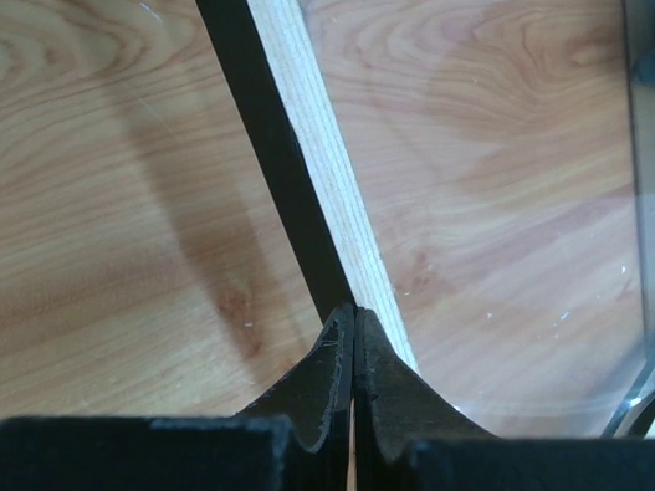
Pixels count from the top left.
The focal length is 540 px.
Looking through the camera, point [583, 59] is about 306 mm away.
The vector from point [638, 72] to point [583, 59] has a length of 37 mm.
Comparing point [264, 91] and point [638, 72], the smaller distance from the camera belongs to point [264, 91].
